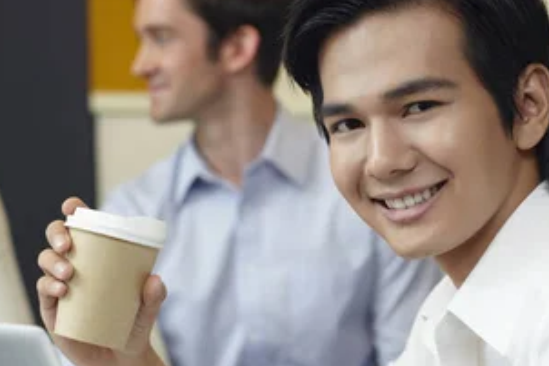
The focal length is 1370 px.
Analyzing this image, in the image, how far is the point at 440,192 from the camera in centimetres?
135

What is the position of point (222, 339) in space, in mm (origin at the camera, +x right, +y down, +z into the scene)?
(-99, 299, 2606)

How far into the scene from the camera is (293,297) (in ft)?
8.36

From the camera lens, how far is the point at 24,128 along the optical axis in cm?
417

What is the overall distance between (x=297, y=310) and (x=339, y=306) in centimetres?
8

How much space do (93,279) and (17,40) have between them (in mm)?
2963

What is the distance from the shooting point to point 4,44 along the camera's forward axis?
13.7 feet

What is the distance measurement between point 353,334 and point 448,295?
40.6 inches

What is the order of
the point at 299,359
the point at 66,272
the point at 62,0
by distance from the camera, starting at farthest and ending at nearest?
the point at 62,0, the point at 299,359, the point at 66,272

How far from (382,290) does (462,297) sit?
3.78ft

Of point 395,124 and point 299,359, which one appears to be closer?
point 395,124

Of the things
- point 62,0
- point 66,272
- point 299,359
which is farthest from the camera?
point 62,0

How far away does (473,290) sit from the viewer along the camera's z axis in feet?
4.38

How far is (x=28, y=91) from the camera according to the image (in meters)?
4.15

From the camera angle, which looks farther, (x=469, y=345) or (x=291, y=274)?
(x=291, y=274)

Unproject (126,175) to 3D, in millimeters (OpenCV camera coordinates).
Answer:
(-432, -21, 3992)

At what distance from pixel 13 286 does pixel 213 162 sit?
47cm

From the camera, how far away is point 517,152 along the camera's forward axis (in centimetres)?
140

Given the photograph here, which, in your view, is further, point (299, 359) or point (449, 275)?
point (299, 359)

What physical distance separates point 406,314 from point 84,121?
1.84m

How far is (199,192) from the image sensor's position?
8.87 ft

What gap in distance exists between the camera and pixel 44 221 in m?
4.15

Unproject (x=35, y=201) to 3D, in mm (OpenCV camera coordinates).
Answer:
(-729, 56, 4171)
